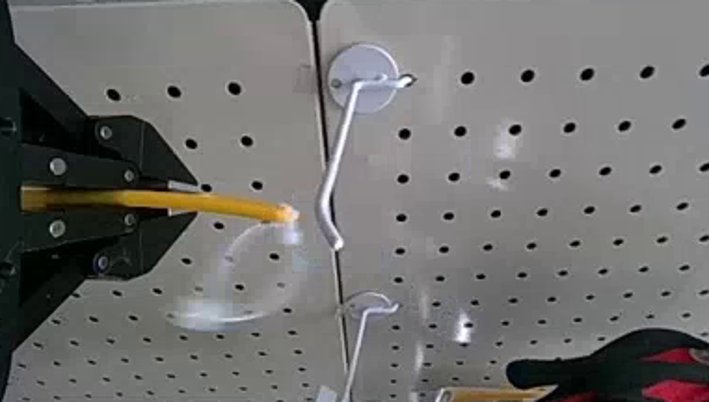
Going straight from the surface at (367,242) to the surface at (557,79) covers 5.5 inches.
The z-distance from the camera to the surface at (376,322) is 12.4 inches.
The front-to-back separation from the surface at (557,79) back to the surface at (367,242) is 2.6 inches.
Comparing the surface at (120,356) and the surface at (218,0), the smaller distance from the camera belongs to the surface at (218,0).
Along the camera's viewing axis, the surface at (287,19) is 6.8 inches out.
